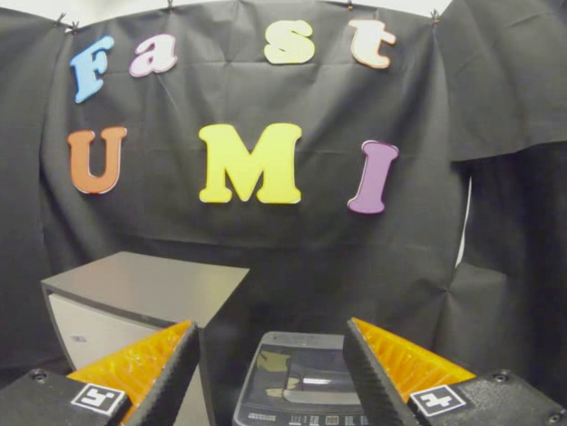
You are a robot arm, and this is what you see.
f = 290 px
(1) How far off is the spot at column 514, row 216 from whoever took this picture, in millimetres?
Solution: 667 millimetres
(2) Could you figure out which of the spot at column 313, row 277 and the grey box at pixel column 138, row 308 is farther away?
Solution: the spot at column 313, row 277
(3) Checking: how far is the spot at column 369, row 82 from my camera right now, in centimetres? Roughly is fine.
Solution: 95 centimetres
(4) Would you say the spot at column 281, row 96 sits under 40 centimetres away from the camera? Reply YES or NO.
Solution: NO
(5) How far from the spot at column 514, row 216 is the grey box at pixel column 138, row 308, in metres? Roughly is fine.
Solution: 0.99 metres
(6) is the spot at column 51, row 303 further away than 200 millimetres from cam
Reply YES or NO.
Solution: YES
